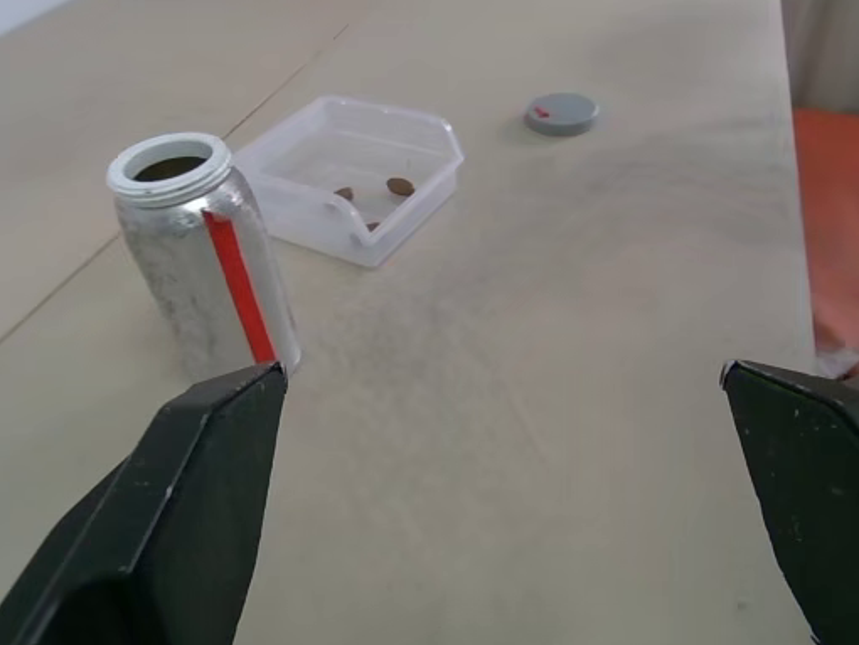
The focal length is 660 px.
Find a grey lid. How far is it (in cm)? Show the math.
Pixel: (554, 115)
Opposite edges: (524, 114), (597, 114)
Apparent span = 597 − 524 = 73 px
True span ≈ 5.4 cm
Distance from the camera = focal length × true span ÷ apparent span = 660 × 5.4 ÷ 73 = 48.8 cm
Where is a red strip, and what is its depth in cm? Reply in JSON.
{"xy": [223, 233], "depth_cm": 26.9}
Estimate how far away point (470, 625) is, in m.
0.23
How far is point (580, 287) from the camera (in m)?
0.37
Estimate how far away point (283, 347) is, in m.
0.32
